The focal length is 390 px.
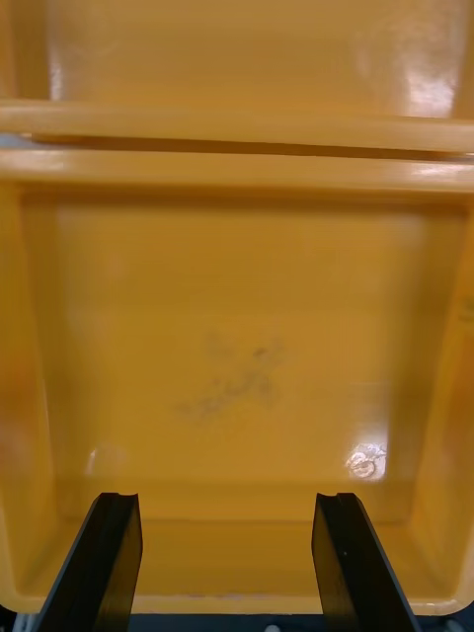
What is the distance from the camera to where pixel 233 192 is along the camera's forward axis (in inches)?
9.97

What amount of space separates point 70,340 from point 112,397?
0.053 metres

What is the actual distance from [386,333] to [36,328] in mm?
256

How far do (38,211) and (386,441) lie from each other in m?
0.313

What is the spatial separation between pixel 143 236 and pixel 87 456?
0.182 meters

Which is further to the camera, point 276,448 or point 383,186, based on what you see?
point 276,448

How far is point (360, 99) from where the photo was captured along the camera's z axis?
0.799 feet

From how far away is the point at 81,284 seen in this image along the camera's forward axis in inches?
10.69

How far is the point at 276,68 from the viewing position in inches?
9.33

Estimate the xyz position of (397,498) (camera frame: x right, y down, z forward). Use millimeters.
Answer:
(145, 157, 333)

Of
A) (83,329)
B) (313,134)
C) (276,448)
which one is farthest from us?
(276,448)

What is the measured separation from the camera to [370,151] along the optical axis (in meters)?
0.195

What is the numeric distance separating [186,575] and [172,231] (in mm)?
252

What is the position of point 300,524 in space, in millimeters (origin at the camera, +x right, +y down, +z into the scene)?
(62, 181, 335)

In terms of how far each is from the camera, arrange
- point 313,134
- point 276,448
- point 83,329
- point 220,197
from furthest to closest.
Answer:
1. point 276,448
2. point 83,329
3. point 220,197
4. point 313,134

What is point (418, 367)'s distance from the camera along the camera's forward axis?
298 millimetres

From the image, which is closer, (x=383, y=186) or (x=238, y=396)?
(x=383, y=186)

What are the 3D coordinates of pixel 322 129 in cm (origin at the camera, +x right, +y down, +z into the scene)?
(4.6, -9.0, 18.8)

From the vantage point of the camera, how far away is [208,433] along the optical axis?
0.308 meters

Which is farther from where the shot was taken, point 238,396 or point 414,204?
point 238,396

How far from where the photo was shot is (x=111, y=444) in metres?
0.309

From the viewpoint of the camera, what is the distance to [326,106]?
244 millimetres

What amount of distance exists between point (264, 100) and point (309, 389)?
8.03 inches
